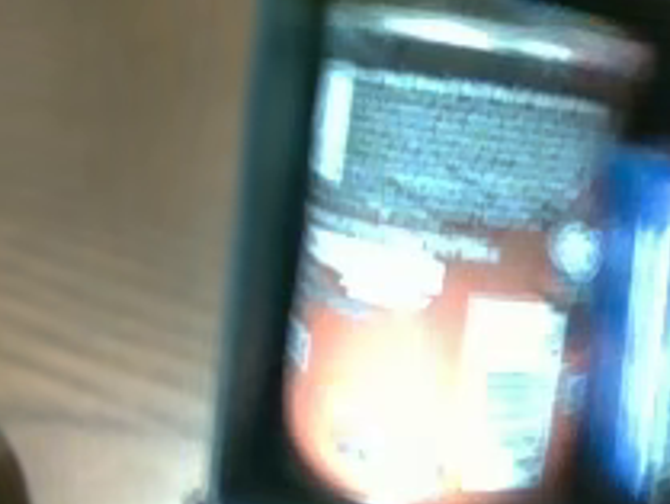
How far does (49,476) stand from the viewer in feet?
1.044

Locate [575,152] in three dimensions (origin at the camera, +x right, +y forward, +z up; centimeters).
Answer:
(4.8, 20.4, 2.0)

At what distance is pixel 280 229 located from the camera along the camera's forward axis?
0.220m

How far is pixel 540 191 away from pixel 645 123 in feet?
0.171

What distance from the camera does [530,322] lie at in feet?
0.679

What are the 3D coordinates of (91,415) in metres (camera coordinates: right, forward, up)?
(-0.068, 0.312, -0.046)

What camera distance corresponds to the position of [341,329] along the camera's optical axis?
0.214m

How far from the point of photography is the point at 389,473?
212 millimetres

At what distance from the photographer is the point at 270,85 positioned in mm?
204

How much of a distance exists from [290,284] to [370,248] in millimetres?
26

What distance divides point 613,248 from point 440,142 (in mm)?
43

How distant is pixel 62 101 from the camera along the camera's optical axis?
0.981 ft

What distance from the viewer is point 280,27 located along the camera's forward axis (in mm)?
204

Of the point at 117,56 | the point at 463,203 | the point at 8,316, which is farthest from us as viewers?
the point at 8,316

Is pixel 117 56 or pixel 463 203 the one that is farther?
pixel 117 56

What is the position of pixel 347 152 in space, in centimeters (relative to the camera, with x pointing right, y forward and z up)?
(0.3, 21.0, 2.0)

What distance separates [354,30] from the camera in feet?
0.683

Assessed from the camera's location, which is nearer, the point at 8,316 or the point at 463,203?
the point at 463,203

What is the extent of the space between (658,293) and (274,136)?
0.273 ft

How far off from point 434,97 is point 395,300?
41 millimetres

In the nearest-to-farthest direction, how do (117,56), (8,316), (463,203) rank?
(463,203)
(117,56)
(8,316)

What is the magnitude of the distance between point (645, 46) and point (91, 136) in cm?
15.4
